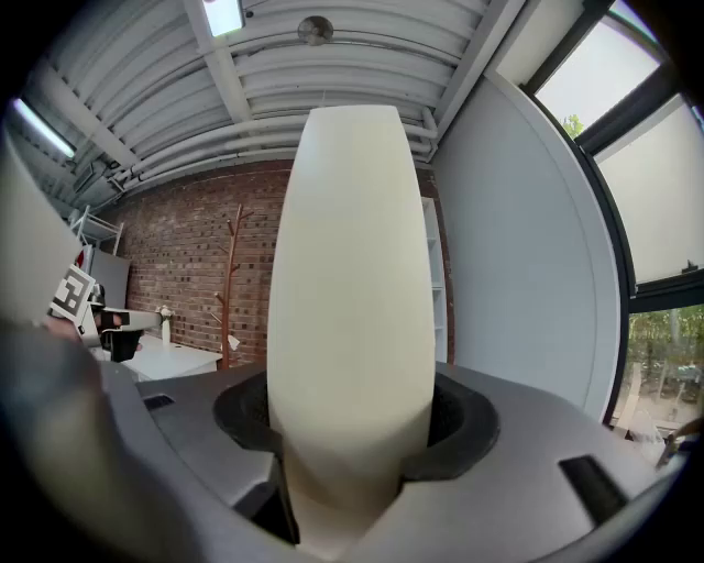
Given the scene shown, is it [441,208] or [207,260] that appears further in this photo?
[441,208]

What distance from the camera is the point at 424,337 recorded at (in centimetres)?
7.1

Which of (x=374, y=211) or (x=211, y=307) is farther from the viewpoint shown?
(x=211, y=307)

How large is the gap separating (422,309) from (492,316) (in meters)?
1.221

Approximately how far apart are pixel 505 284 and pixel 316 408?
3.901ft

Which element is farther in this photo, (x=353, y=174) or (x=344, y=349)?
(x=353, y=174)

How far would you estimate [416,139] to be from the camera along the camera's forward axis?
125.3 centimetres

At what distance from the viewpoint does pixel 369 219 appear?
3.32 inches

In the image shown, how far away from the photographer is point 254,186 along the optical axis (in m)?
1.294

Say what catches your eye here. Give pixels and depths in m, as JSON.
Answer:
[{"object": "slab", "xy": [350, 298], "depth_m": 0.073}]

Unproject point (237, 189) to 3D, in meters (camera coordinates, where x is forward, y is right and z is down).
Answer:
(1.271, -1.105, -0.838)

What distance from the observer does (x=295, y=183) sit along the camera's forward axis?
0.091 meters

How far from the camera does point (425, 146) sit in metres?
1.164

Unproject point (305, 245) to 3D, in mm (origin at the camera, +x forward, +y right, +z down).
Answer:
(79, -24, -16)

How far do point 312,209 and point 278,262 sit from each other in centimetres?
3.4

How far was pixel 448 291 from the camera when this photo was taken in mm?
1322

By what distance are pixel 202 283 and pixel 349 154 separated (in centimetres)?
162.8

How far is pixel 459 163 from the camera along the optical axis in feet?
3.564
